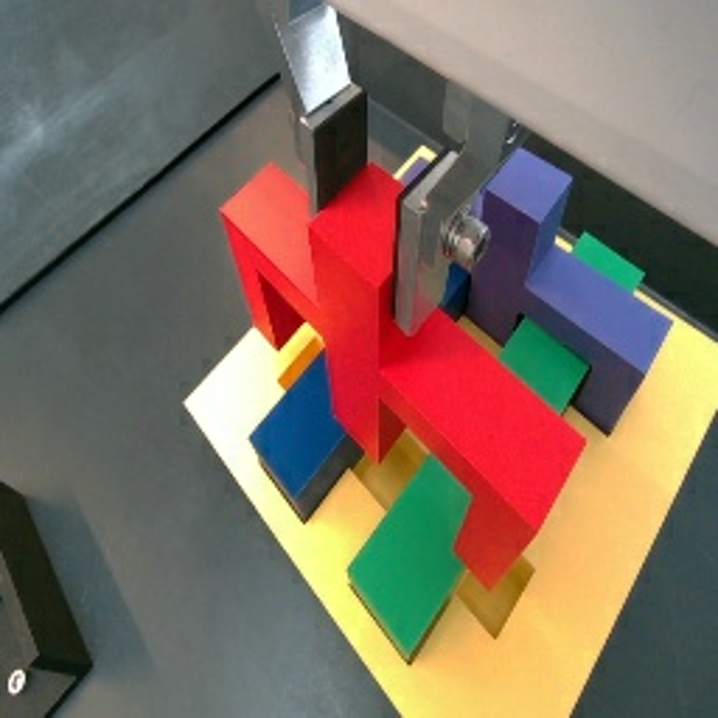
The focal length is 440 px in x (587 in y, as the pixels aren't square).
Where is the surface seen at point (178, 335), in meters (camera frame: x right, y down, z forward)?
(-0.142, -0.014, 0.358)

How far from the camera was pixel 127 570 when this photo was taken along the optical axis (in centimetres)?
28.4

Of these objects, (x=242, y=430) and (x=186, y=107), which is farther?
(x=186, y=107)

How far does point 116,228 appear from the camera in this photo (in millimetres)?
419

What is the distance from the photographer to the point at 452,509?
0.198 m

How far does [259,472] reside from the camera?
24.5 cm

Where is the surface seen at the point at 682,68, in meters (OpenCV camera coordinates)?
(0.041, -0.027, 0.053)

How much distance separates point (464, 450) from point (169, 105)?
42.7cm

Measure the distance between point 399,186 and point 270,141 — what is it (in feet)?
1.099

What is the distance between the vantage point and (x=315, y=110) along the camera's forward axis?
0.436 feet

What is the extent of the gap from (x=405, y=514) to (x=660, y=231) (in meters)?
0.251

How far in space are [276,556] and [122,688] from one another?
0.105 metres

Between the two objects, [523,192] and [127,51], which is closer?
[523,192]

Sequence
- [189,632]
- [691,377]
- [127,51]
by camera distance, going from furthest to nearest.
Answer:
1. [127,51]
2. [189,632]
3. [691,377]

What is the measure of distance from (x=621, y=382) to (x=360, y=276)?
150mm

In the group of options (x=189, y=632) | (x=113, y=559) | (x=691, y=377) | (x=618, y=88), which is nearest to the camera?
(x=618, y=88)

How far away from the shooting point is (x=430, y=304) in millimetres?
141

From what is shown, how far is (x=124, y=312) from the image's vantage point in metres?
0.374

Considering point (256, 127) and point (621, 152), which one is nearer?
point (621, 152)

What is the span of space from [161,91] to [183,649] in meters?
0.387

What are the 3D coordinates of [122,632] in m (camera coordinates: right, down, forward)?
(-0.142, 0.128, 0.269)

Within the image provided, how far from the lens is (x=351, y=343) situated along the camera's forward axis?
165 mm

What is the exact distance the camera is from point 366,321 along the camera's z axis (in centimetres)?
14.7
